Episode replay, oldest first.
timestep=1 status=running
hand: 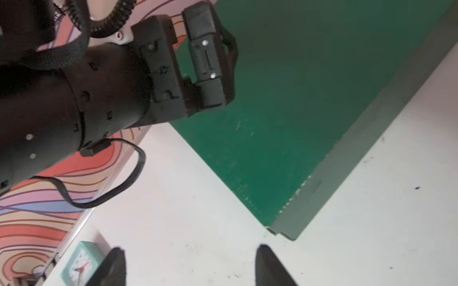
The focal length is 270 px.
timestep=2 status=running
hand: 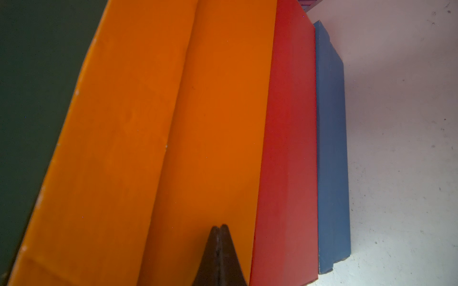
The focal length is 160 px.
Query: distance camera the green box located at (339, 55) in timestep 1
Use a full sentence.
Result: From where the picture was taken, the green box located at (339, 55) in timestep 1 is about 28.3 centimeters away.
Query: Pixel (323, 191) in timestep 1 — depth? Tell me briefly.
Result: The depth of pixel (323, 191) in timestep 1 is 30.7 centimeters.
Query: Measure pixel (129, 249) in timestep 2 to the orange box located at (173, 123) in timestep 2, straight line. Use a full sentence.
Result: Going straight from pixel (129, 249) in timestep 2 to the orange box located at (173, 123) in timestep 2 covers 5.8 centimeters.
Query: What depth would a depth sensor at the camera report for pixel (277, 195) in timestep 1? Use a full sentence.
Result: The distance between the camera and pixel (277, 195) in timestep 1 comes out to 25.6 centimeters.
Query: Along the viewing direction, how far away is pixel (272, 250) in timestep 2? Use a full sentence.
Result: Measured from the camera, pixel (272, 250) in timestep 2 is 13.0 centimeters away.
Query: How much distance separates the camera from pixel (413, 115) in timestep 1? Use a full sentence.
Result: Measured from the camera, pixel (413, 115) in timestep 1 is 35.2 centimeters away.
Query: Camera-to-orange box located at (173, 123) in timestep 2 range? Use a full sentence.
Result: The depth at the orange box located at (173, 123) in timestep 2 is 8.8 centimeters.
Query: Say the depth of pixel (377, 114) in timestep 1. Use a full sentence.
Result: The estimated depth of pixel (377, 114) in timestep 1 from the camera is 29.2 centimeters.
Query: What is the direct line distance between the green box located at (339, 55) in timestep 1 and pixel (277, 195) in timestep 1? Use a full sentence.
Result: Pixel (277, 195) in timestep 1 lies at a distance from the green box located at (339, 55) in timestep 1 of about 14.8 centimeters.
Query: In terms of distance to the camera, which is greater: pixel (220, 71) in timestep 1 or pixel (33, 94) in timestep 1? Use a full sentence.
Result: From the camera's viewpoint, the farther of pixel (220, 71) in timestep 1 and pixel (33, 94) in timestep 1 is pixel (220, 71) in timestep 1.
